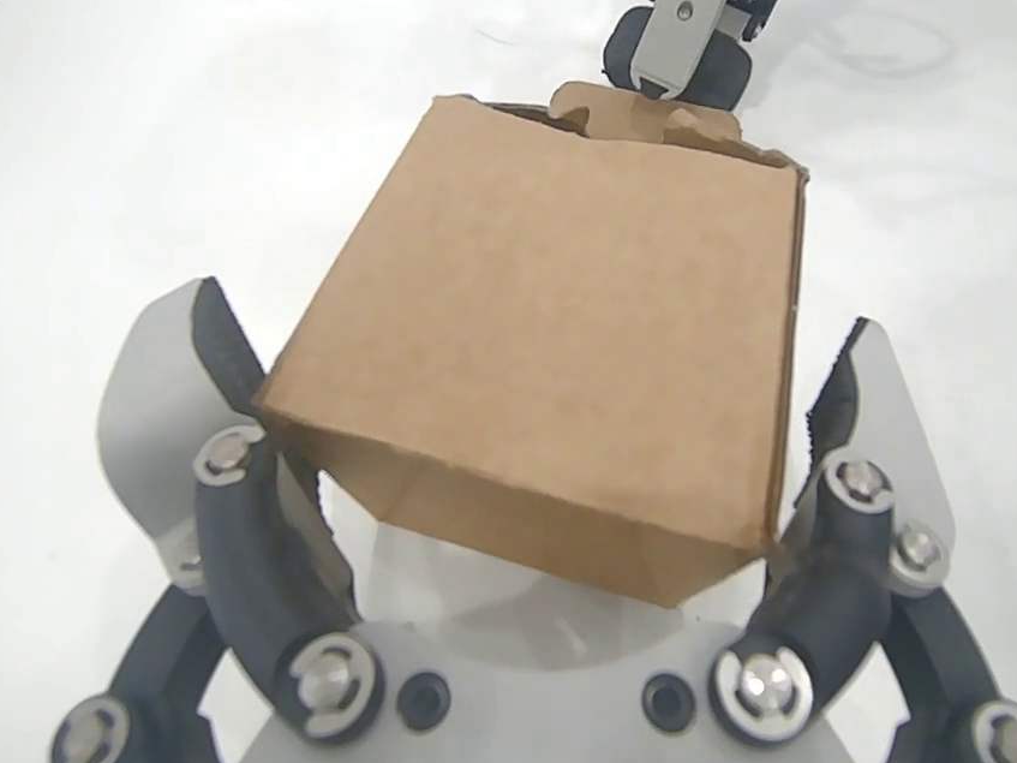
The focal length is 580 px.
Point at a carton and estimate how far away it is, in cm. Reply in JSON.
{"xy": [567, 328], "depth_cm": 9.8}
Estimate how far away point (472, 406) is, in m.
0.090
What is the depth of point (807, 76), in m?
0.268
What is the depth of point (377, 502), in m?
0.125
